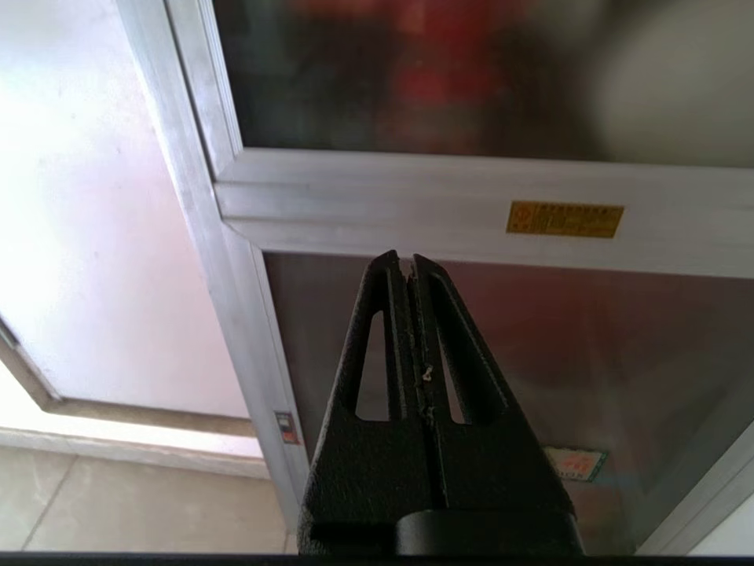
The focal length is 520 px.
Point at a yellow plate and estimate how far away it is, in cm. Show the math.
Pixel: (564, 219)
Opposite edges: (509, 216), (618, 222)
Size in the image = sqrt((618 - 509)^2 + (222 - 216)^2) = 109 px
Real size ≈ 8.7 cm
Depth = focal length * real size / size in the image = 520 * 8.7 / 109 = 41.5 cm
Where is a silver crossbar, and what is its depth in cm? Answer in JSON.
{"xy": [485, 203], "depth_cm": 42.8}
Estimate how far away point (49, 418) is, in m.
1.241
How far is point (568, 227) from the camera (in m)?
0.428
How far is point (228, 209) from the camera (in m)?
0.481
